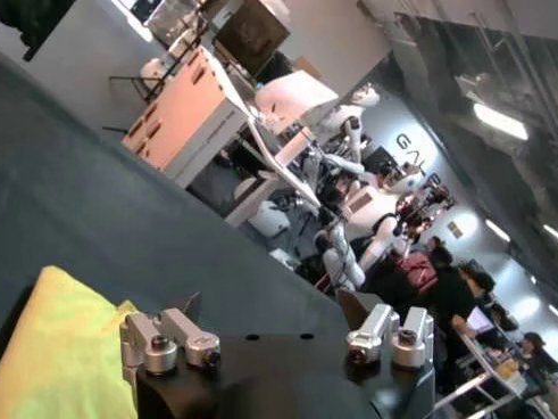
Q: Order the spot at (49,17) and the spot at (247,72) by distance to the camera: which is closest?
A: The spot at (49,17)
Q: Order the spot at (236,270) and the shirt at (63,354) by distance to the camera: which is closest?
A: The shirt at (63,354)
Q: Order the spot at (147,156) and the spot at (90,358) by distance to the camera: which is closest?
A: The spot at (90,358)
Q: Order the spot at (194,276) and the spot at (316,171) by distance to the camera: which is closest?
A: The spot at (194,276)
Q: I want to know how far the spot at (147,156) is from the shirt at (63,354). Measure in centimetres.
A: 134.5 cm
Q: Could you tell me how far apart the spot at (194,276) and the spot at (49,17) really are? Measure in centimetres.
A: 172.4 cm
Q: What's the straight distance from the spot at (316,171) over to the spot at (236,270)? Measure in centimetres.
A: 252.8 cm
